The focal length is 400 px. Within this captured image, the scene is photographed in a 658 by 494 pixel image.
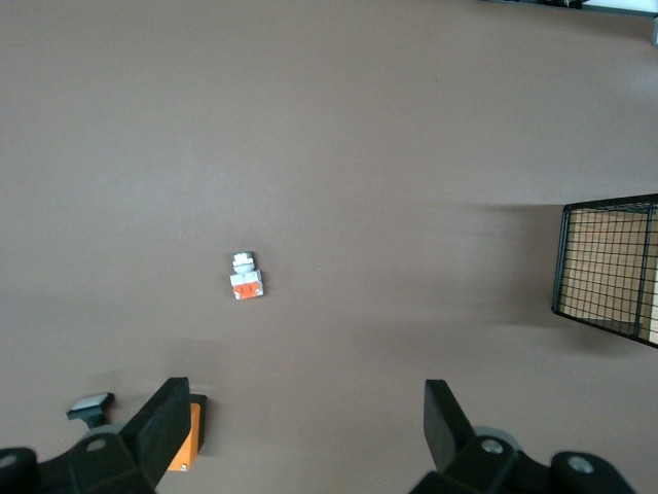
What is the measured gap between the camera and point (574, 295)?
0.541m

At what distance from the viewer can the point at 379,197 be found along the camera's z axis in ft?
1.855

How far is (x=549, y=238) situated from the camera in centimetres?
57.0

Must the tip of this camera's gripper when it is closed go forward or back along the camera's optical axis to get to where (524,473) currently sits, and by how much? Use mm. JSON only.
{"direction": "back", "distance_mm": 64}

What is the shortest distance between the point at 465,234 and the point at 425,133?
0.154 metres

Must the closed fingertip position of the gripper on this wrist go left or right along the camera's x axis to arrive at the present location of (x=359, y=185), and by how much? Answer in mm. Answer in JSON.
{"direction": "right", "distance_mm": 49}

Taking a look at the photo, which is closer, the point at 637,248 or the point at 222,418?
the point at 637,248

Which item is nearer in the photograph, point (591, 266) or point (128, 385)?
point (591, 266)

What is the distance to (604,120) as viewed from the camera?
22.18 inches

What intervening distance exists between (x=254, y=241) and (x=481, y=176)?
0.336 m

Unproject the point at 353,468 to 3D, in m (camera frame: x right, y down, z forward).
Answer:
(0.031, 0.320, 0.584)

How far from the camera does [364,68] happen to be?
0.557 meters

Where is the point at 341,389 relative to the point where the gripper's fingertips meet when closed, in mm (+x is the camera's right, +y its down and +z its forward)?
(24, 138, 414)

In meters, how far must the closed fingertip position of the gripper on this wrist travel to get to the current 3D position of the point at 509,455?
0.085

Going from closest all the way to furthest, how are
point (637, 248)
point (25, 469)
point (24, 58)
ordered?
point (25, 469)
point (637, 248)
point (24, 58)

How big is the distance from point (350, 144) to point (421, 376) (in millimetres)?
348

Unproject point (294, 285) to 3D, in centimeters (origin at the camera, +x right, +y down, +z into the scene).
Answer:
(-5.4, 4.9, 57.0)

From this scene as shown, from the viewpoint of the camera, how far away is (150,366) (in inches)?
22.62

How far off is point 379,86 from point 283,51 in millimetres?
144

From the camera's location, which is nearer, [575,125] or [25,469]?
[25,469]

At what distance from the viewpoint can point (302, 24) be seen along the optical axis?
0.553 meters

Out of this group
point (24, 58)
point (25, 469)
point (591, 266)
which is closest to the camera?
point (25, 469)

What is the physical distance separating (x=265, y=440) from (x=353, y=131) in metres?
0.465

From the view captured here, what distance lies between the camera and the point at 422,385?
0.580 m

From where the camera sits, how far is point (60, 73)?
0.552 meters

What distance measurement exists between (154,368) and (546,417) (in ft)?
1.898

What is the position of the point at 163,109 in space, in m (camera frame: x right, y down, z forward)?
(-0.236, -0.199, 0.556)
